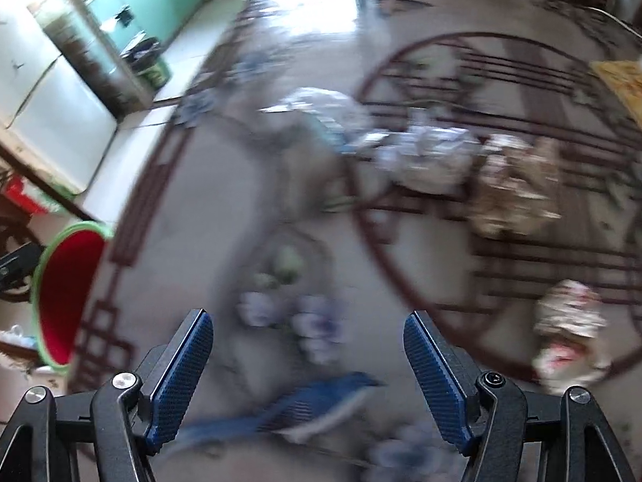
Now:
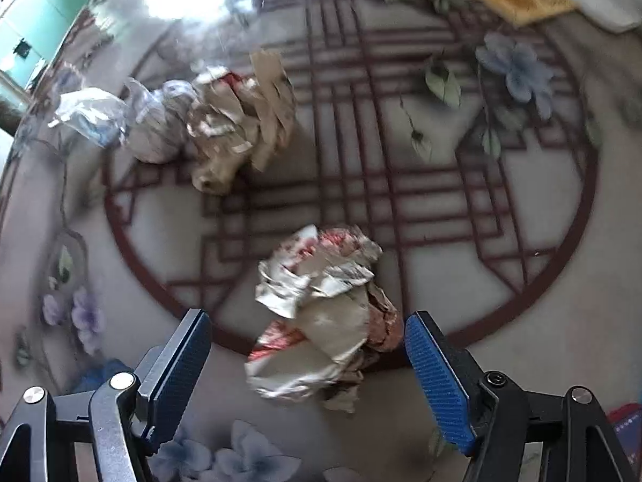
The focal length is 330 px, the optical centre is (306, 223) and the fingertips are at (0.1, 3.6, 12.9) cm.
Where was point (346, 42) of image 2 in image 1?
[558, 133]
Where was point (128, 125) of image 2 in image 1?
[420, 152]
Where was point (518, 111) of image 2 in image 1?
out of view
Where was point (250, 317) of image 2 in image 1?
[511, 342]
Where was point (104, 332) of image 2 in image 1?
[348, 344]
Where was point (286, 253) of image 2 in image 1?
[565, 296]
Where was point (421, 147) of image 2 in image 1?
[608, 235]
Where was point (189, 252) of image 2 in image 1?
[456, 281]
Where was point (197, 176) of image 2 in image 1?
[484, 220]
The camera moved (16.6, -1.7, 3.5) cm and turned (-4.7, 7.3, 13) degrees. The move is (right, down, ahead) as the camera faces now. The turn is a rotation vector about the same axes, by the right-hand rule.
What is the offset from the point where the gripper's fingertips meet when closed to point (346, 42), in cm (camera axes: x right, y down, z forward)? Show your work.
Match in image 1: (558, 133)
Lens distortion: too large to triangulate
Depth by eye ~ 24.5 cm
Right of the camera ~ 3.3 cm
Down from the camera ~ -15.2 cm
From the fingertips = (right, down, depth) - fingertips = (3.3, -15.2, 24.5) - (0.1, 3.6, 12.9) = (3.2, -18.8, 11.6) cm
Is that point where the fingertips would close? no
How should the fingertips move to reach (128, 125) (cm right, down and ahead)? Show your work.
Match in image 1: (420, 152)
Lens distortion: too large to triangulate
Depth by eye ~ 20.3 cm
Right of the camera ~ -12.7 cm
Down from the camera ~ -7.0 cm
From the fingertips = (right, down, depth) - fingertips = (-12.7, -7.0, 20.3) - (0.1, 3.6, 12.9) = (-12.8, -10.6, 7.4) cm
Is that point where the fingertips would close? no
